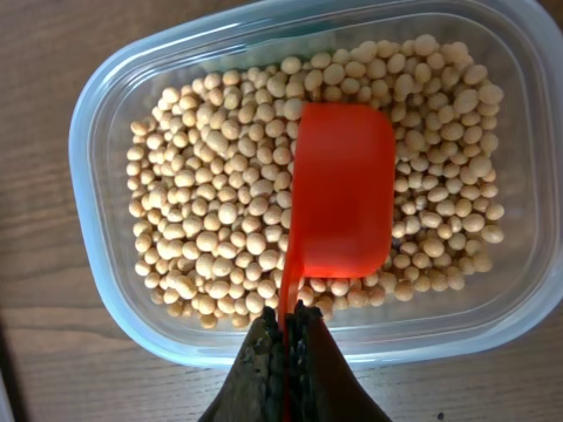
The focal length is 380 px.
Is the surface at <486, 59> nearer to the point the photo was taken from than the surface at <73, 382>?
Yes
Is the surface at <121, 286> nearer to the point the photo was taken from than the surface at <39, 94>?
Yes
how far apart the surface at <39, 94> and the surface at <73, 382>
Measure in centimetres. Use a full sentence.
The real-world distance between the surface at <39, 94> and the surface at <73, 382> is approximately 17.6 centimeters.
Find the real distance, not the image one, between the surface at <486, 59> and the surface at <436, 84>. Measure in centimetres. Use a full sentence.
Going straight from the surface at <486, 59> to the surface at <436, 84> covers 1.6 centimeters.
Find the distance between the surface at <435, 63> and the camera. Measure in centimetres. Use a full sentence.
The distance between the camera and the surface at <435, 63> comes out to 12.9 centimeters.
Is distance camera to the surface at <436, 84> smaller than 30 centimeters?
Yes
